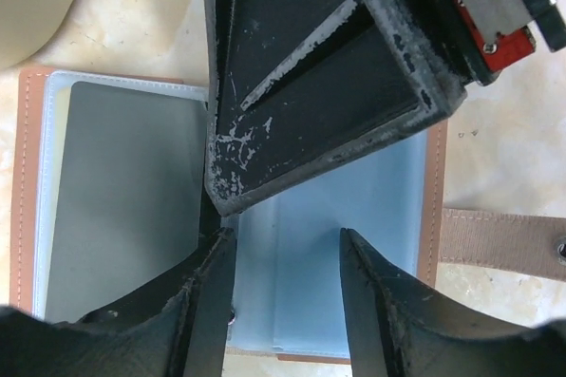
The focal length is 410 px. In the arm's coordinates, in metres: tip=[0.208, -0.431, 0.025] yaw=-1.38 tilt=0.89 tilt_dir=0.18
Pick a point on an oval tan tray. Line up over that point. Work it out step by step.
Oval tan tray: pixel (9, 19)
Where the gripper would land: (285, 239)
Gap right in the picture ≈ -0.086 m
Gap up in the picture ≈ 0.070 m
Picture right, in the arm's axes = (cos(yaw), sin(yaw)) = (cos(-1.38), sin(-1.38)) = (0.190, -0.982)
Picture up, in the arm's axes = (-sin(yaw), cos(yaw)) = (0.982, 0.190)
Move = gap right × picture right + gap up × picture up = -0.086 × (0.190, -0.982) + 0.070 × (0.982, 0.190) = (0.052, 0.098) m
Goal = tip + move = (0.208, -0.431) + (0.052, 0.098) = (0.260, -0.333) m
Length of the move = √(0.052² + 0.098²) = 0.111 m
Already lined up (within 0.02 m)? 0.111 ≥ 0.02, so no
